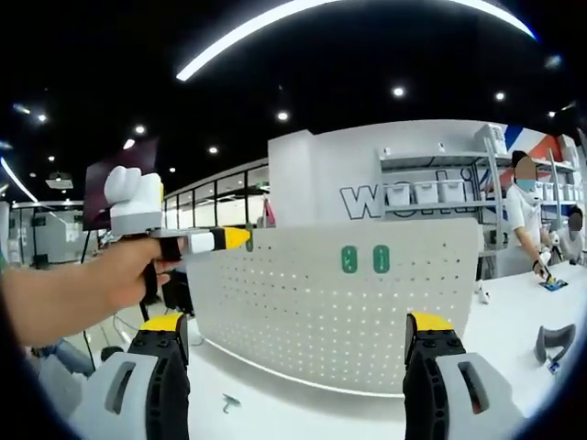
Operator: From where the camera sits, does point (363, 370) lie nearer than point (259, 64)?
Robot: Yes.
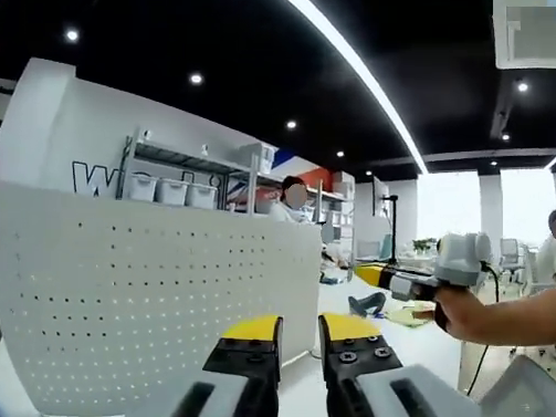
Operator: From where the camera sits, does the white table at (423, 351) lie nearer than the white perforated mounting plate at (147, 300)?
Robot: No.
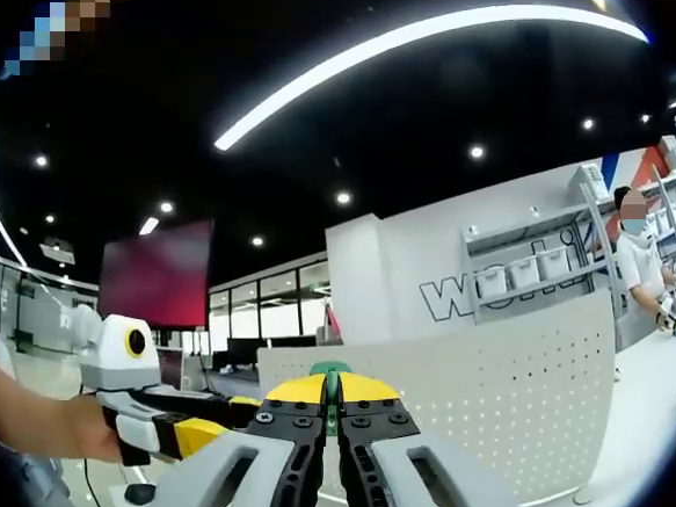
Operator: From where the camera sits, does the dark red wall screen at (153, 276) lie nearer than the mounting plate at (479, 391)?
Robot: No.
